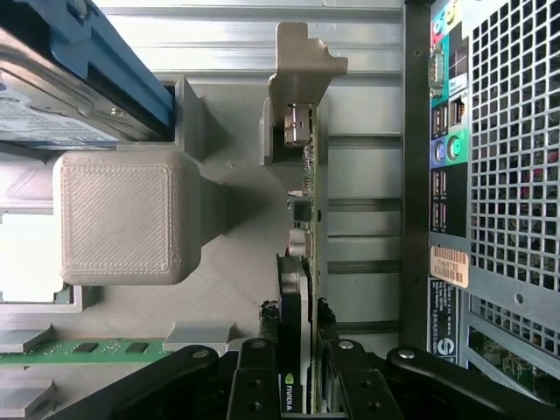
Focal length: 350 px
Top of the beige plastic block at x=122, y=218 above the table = 142 mm
